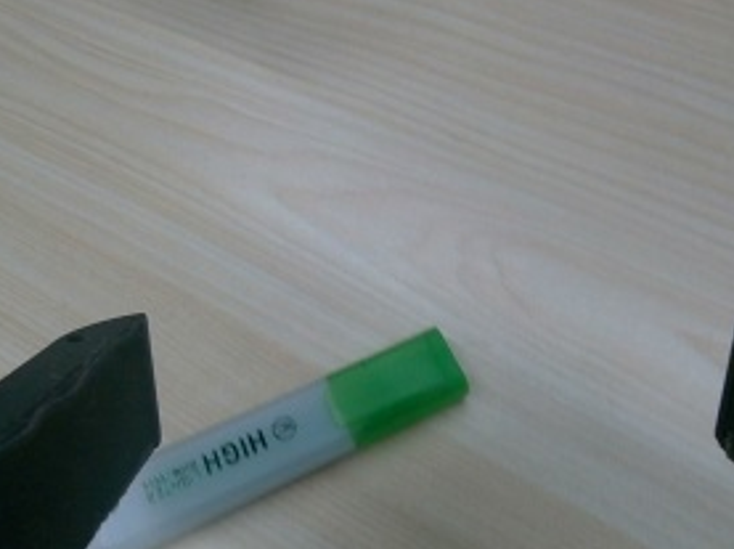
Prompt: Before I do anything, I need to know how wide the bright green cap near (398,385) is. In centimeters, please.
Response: 2.4 cm.

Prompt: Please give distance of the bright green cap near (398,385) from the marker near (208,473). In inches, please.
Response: 2.4 in.

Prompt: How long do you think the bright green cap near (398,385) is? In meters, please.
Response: 0.040 m.

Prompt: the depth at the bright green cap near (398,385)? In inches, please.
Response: 6.9 in.

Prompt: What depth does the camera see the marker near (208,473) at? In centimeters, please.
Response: 16.4 cm.

